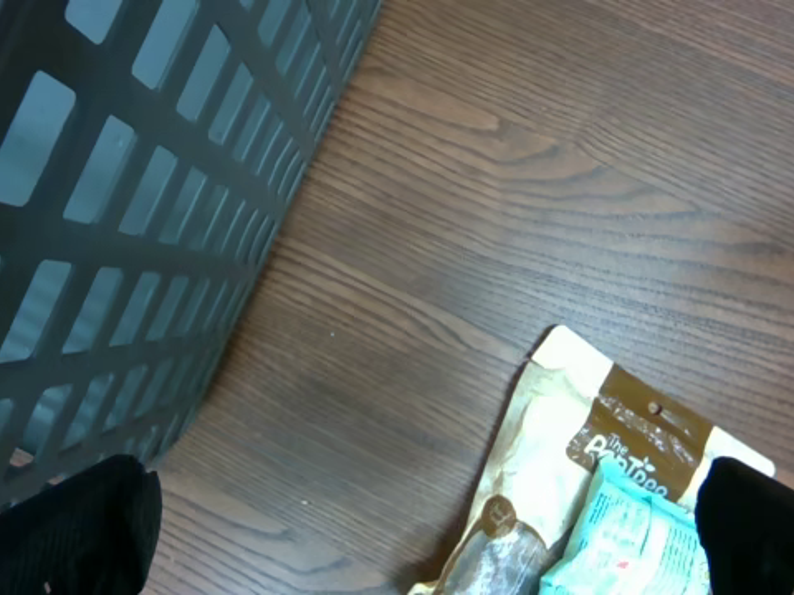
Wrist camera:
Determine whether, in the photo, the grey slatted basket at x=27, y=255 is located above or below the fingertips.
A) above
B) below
A) above
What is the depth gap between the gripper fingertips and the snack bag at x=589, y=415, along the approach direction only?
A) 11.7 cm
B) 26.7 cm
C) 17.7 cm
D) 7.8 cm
C) 17.7 cm
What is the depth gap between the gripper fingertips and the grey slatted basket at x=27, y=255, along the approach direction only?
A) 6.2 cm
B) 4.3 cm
B) 4.3 cm
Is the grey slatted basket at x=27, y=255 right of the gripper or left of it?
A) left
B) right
A) left
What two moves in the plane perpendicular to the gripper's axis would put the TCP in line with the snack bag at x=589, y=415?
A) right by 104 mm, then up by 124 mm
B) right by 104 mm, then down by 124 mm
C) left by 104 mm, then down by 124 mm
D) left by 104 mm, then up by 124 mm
B) right by 104 mm, then down by 124 mm
